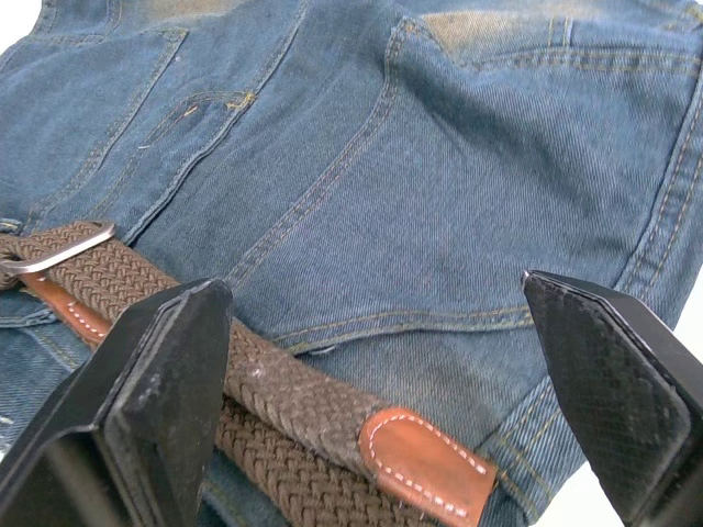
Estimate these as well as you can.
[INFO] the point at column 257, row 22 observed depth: 0.271 metres.
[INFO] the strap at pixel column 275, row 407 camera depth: 0.116 metres.
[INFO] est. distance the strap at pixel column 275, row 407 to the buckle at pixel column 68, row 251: 0.107 metres.
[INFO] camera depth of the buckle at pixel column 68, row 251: 0.162 metres.
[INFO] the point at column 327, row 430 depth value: 0.110 metres.
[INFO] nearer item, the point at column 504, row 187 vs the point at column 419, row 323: The point at column 419, row 323.
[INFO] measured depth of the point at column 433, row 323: 0.155 metres.
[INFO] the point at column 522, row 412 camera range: 0.132 metres.
